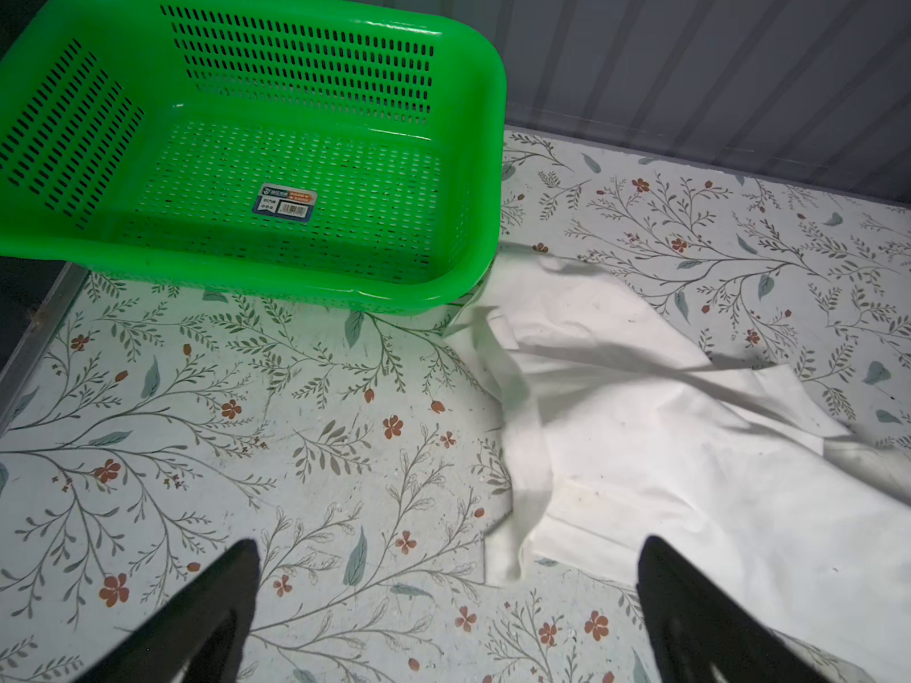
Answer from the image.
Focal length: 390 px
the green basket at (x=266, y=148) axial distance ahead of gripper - 375 millimeters.
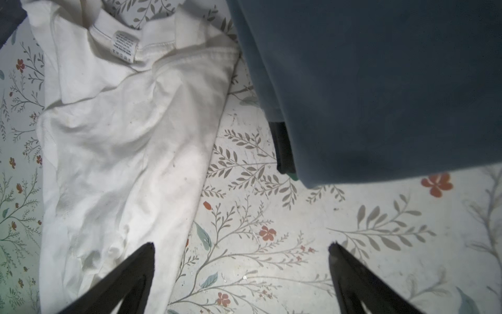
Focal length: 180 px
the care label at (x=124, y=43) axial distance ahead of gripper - 147 millimeters.
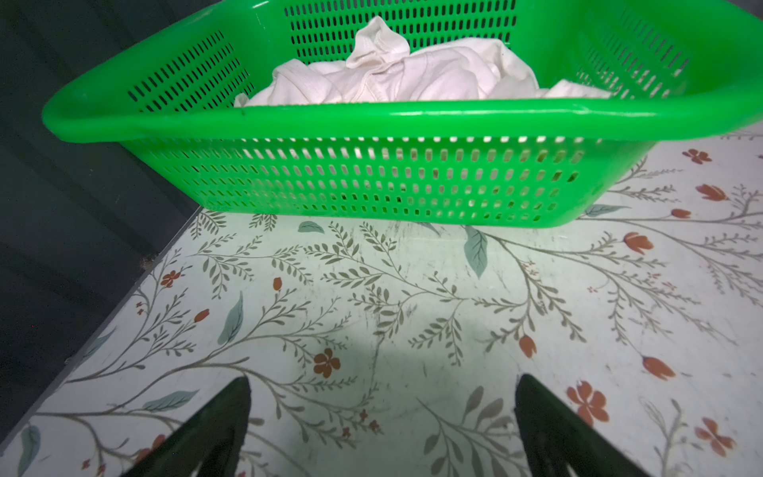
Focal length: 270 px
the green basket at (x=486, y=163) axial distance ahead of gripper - 70 millimeters.
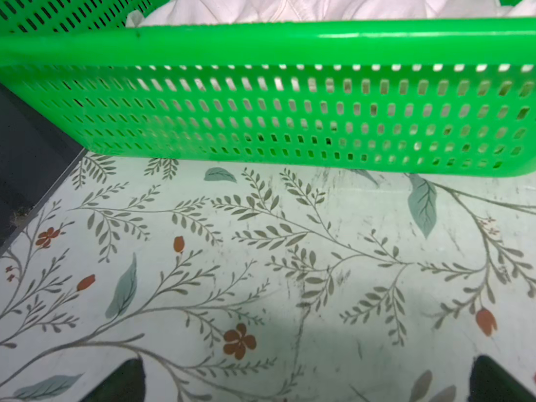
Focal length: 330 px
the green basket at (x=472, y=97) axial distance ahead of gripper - 68 millimeters.
